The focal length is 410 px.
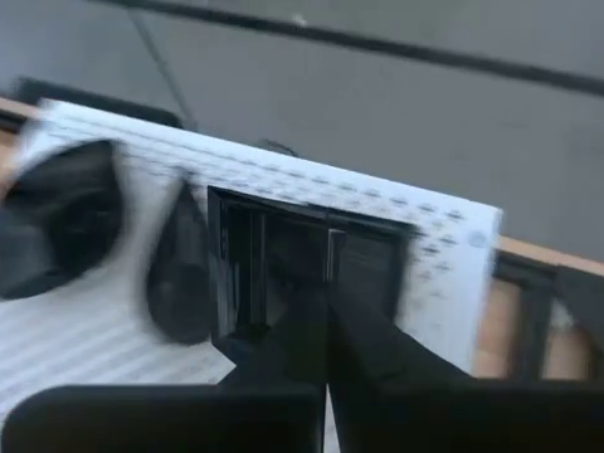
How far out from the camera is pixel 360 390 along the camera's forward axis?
0.07 metres

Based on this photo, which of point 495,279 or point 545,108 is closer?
point 495,279

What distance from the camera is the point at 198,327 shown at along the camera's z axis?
206mm

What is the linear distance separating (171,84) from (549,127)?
130.8 cm

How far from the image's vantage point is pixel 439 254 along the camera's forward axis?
228 mm

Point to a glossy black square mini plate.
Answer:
[307,283]

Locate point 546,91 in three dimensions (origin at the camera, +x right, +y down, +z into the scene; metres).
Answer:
(0.797, -0.441, 1.361)

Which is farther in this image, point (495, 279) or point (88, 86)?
point (88, 86)

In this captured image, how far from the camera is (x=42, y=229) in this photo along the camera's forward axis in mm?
232

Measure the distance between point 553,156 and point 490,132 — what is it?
0.640ft

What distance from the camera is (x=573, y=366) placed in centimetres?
31.7

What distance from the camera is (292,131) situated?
139.9 cm

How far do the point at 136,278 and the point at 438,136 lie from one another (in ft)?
4.14

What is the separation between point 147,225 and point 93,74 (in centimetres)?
164.4

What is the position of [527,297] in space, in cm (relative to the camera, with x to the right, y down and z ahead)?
(18.2, 5.7, 33.5)

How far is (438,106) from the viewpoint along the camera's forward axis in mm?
1376

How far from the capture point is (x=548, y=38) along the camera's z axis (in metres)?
1.44

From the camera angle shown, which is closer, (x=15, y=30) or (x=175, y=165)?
(x=175, y=165)
